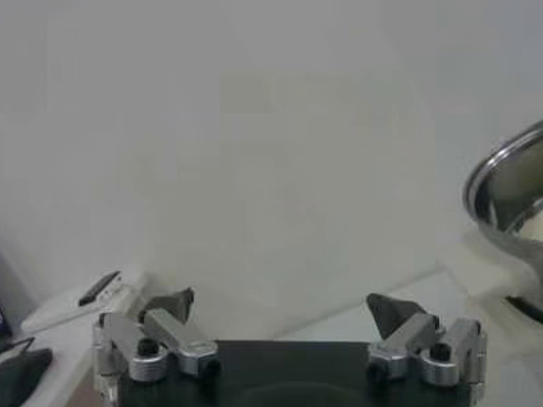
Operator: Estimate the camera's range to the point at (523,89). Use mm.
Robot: 612 mm.
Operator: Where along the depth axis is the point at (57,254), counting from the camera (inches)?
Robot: 29.6 in.
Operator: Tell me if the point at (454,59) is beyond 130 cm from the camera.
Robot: Nope.
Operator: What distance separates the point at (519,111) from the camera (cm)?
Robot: 62.2 cm.
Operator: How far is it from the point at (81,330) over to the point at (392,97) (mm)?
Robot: 548 mm.
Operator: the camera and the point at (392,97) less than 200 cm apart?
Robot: Yep.
